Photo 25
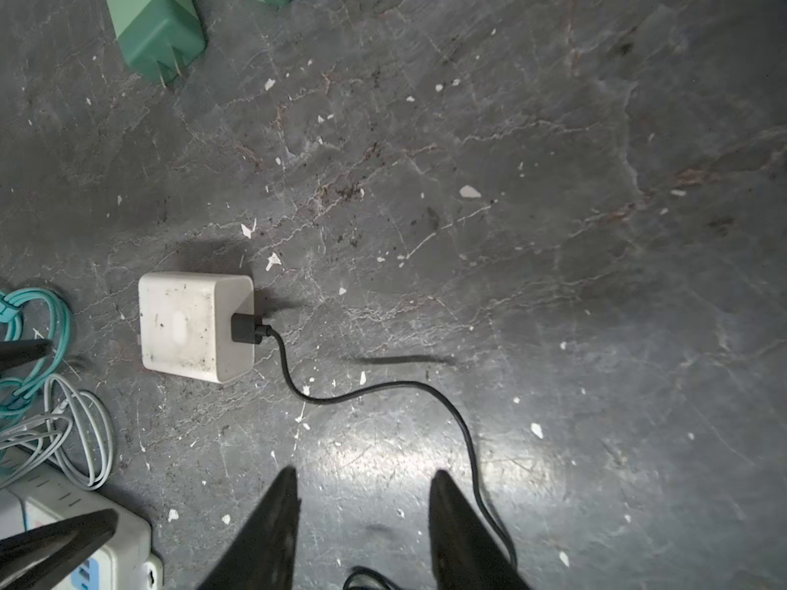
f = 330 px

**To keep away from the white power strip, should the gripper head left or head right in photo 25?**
Right

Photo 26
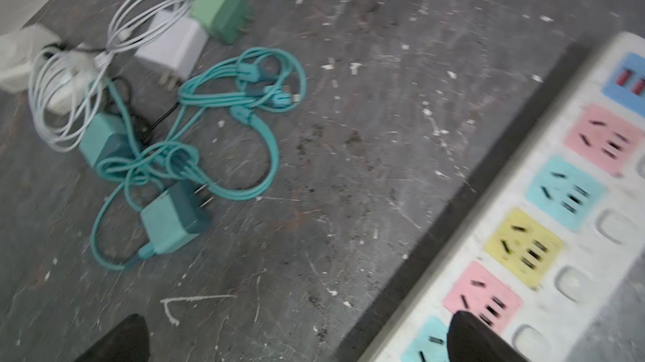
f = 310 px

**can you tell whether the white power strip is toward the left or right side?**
Right

